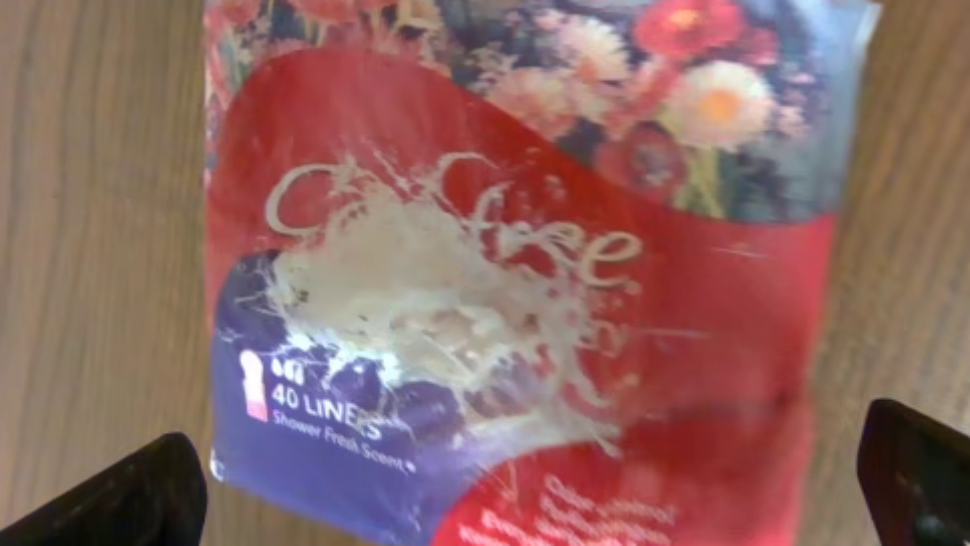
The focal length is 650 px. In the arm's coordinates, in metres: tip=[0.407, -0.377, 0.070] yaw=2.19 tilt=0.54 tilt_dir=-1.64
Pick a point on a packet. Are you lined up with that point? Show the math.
Packet: pixel (529, 135)
Where the gripper would land: (646, 343)
Offset right in the image ≈ -0.006 m
Offset up in the image ≈ 0.050 m
Image right, in the arm's axes = (cos(yaw), sin(yaw)) = (cos(2.19), sin(2.19)) = (-0.580, 0.814)
Image up, in the arm's axes = (-sin(yaw), cos(yaw)) = (-0.814, -0.580)
Move = offset right × image right + offset up × image up = -0.006 × (-0.580, 0.814) + 0.050 × (-0.814, -0.580) = (-0.037, -0.034) m
Goal = tip + move = (0.407, -0.377) + (-0.037, -0.034) = (0.370, -0.411) m
Length of the move = √((-0.037)² + (-0.034)²) = 0.050 m
Lined up (within 0.02 m)? 0.050 ≥ 0.02, so no
